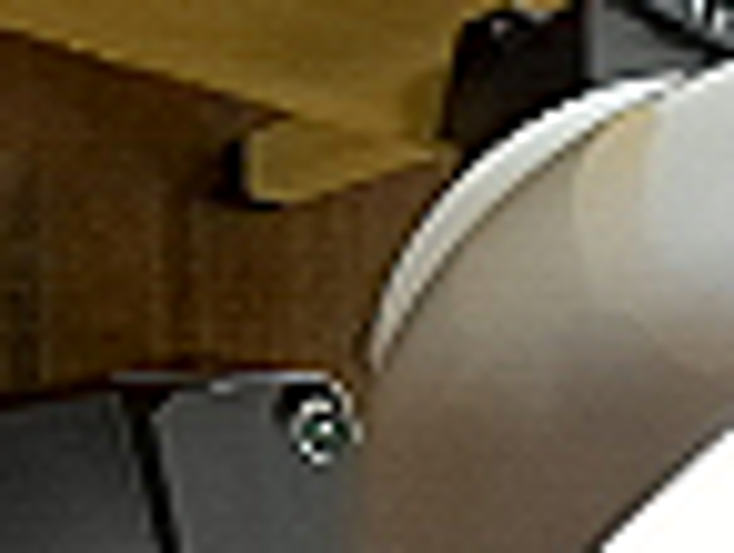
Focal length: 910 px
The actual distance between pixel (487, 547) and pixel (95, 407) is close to 28.5 inches.
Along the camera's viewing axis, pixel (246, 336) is 46.4 inches out.
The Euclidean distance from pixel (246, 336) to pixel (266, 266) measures 4.0 inches.
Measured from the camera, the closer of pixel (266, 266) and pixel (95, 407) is pixel (95, 407).
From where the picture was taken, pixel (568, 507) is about 4.2 inches away.
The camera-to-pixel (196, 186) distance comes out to 45.4 inches.
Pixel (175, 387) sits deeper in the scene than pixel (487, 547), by 27.7 inches.
